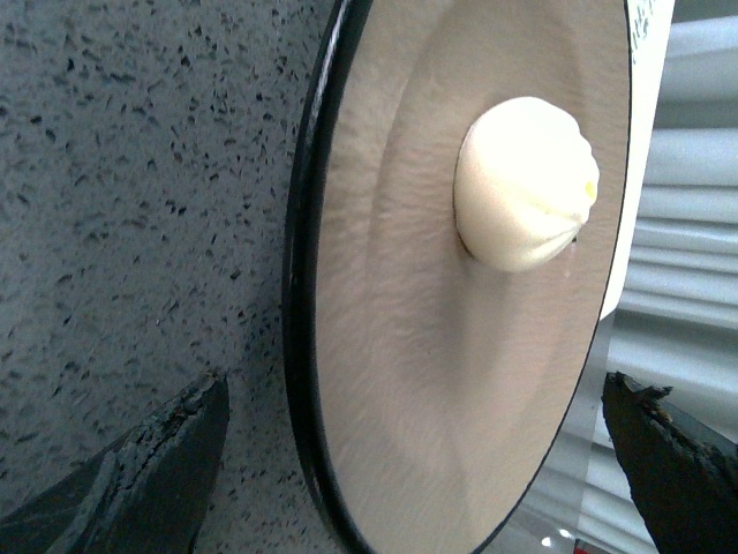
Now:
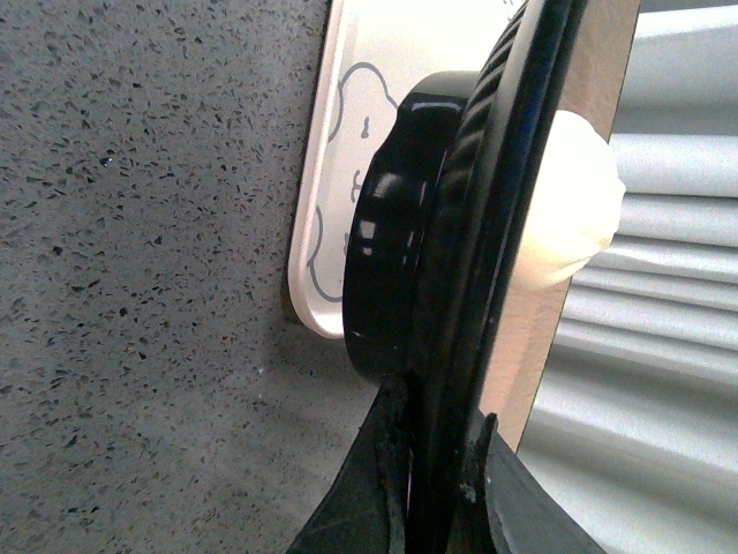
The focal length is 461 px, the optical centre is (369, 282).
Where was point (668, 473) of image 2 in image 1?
out of view
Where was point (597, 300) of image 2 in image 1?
[722, 282]
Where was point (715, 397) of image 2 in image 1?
out of view
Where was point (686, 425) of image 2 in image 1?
out of view
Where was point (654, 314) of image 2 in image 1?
out of view
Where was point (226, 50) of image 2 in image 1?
hidden
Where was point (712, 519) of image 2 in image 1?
out of view
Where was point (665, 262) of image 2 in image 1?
out of view
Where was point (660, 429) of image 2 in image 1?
out of view
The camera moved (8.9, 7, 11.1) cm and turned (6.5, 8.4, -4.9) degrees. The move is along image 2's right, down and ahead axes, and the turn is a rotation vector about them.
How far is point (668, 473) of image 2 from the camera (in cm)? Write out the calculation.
Match in image 1: out of view, so can't triangulate
Depth by eye ~ 40.9 cm
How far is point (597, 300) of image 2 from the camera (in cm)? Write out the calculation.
Match in image 1: (722, 282)
Lens distortion: small
With the camera's turn undone = (722, 282) rotated by (-6.5, -8.4, 4.9) degrees = (624, 357)
Disparity in y = 357 - 300 = 57 px
Pixels from centre = 357 - 282 = 75 px
Depth = (focal length * move down - pixels from centre * move ahead) / disparity = (461 * 7 - 75 * 11.1) / 57 = (3227 - 832.5) / 57 = 2394.5 / 57 = 42.0 cm
